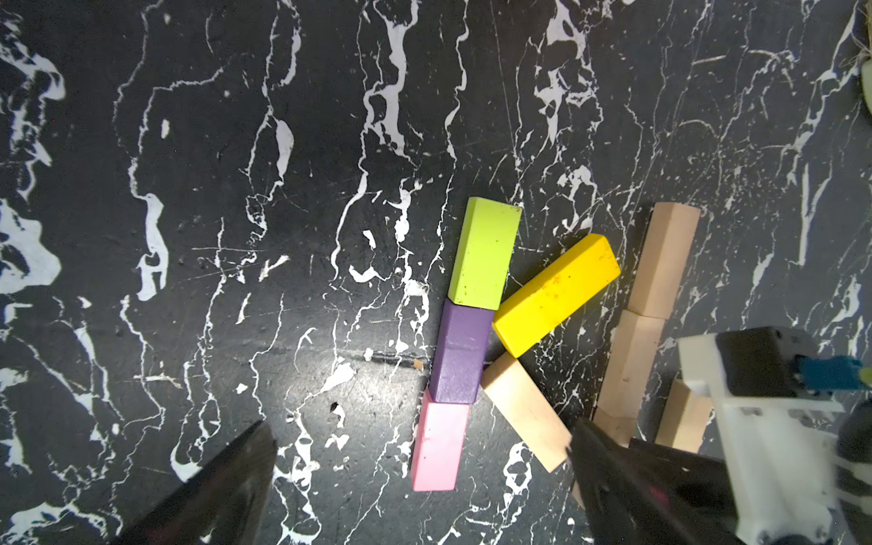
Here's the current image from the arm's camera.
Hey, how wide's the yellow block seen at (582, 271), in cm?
3.3 centimetres

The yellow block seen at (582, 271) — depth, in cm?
19.8 centimetres

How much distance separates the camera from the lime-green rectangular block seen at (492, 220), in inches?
7.0 inches

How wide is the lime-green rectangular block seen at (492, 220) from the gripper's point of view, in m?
0.032 metres

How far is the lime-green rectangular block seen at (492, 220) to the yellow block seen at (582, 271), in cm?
7.2 centimetres

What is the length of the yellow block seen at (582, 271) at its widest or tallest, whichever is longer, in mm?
91 millimetres

